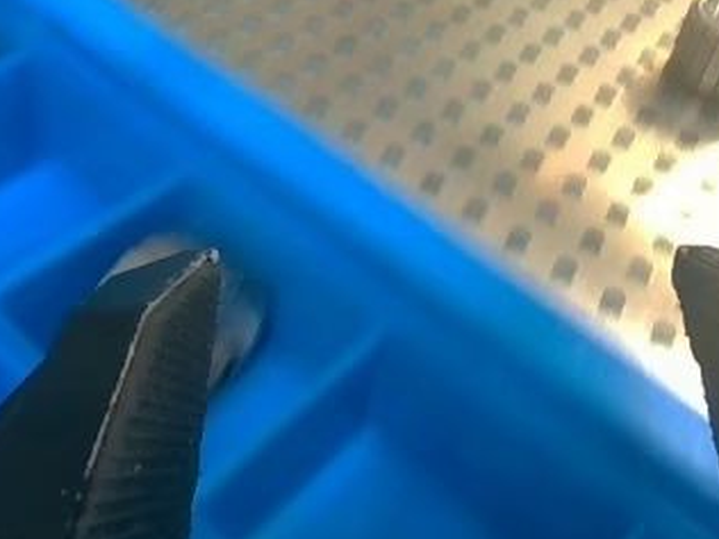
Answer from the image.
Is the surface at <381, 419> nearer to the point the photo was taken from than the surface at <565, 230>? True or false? true
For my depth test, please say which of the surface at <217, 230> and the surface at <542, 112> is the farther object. the surface at <542, 112>
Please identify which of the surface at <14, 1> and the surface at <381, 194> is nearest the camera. the surface at <381, 194>
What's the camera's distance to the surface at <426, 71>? 0.285 m
